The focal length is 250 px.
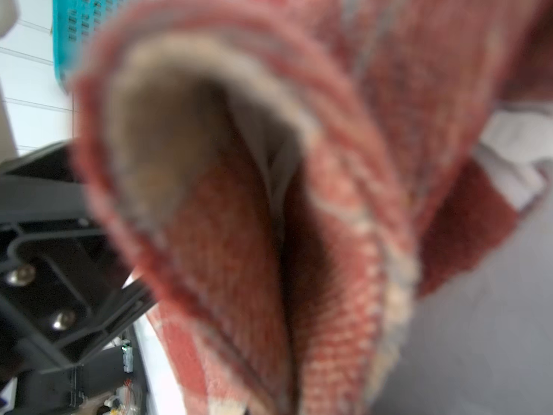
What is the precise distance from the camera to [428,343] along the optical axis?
64mm

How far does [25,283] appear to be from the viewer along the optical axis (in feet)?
0.284

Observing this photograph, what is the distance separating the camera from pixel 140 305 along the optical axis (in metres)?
0.106

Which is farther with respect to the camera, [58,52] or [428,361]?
[58,52]

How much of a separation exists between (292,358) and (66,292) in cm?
8.6

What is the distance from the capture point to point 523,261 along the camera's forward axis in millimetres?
48

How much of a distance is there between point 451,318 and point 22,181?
13.0cm

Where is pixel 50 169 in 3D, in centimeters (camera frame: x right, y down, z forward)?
(-9.2, -1.4, 11.0)

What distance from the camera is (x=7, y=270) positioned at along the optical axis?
83mm

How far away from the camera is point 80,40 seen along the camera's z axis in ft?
1.220

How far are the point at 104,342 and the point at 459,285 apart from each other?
12.3 centimetres

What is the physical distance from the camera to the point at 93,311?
9.9 cm

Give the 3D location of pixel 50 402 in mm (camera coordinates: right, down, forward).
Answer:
(-284, 230, 341)

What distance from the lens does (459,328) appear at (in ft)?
0.191

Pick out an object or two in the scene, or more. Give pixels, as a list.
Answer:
- plaid skirt (334,235)

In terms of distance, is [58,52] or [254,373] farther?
[58,52]

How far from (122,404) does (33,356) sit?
0.421 m

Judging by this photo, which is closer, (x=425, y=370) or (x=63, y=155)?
(x=425, y=370)
